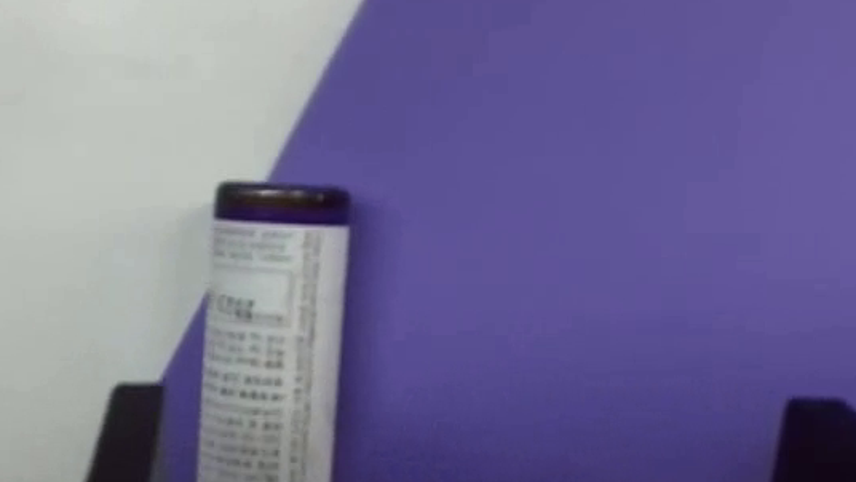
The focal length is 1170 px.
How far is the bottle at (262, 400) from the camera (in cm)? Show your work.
Actual size ≈ 2.4 cm
Endpoints: (200, 396), (337, 406)
Apparent size = sqrt((337 - 200)^2 + (406 - 396)^2) = 137 px
Depth = focal length * actual size / apparent size = 1170 * 2.4 / 137 = 20.5 cm
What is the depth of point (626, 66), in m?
0.208
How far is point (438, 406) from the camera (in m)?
0.218
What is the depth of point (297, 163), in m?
0.217
